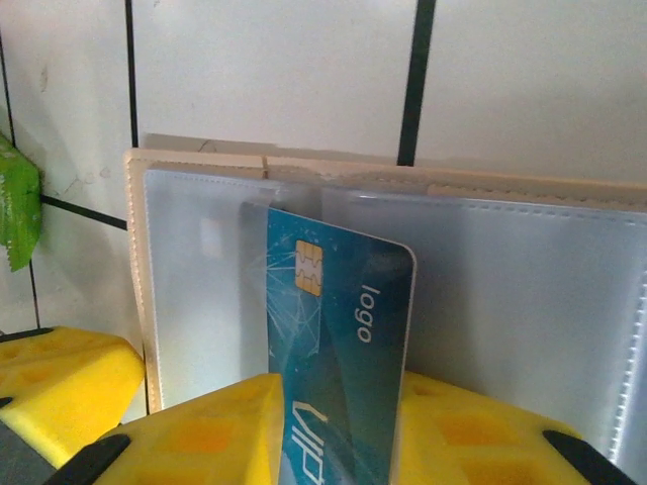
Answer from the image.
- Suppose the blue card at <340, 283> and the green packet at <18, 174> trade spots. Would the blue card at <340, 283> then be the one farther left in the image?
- yes
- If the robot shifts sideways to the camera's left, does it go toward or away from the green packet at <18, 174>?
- toward
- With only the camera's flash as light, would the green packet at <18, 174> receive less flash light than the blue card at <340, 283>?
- yes
